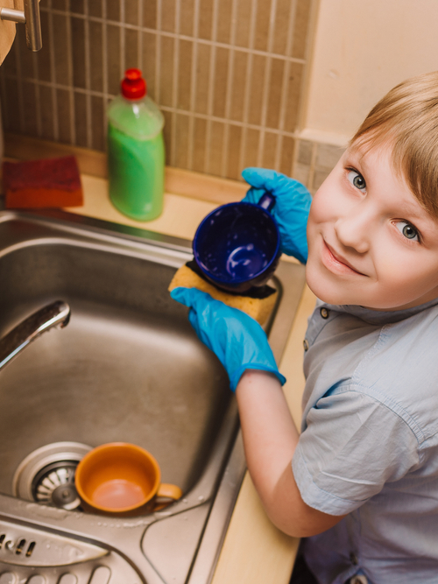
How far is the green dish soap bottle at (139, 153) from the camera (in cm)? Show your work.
Edges: (134, 68), (137, 220)
Real span ≈ 25.0 cm
Span in pixels = √((137 − 134)² + (220 − 68)²) = 152 px
Focal length ≈ 760 px
Depth = focal length × real span / span in pixels = 760 × 25.0 / 152 = 125.0 cm
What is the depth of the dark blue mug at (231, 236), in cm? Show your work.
Edges: (237, 201), (237, 292)
Real span ≈ 13.4 cm
Span in pixels = 292 − 201 = 91 px
Depth = focal length × real span / span in pixels = 760 × 13.4 / 91 = 111.9 cm
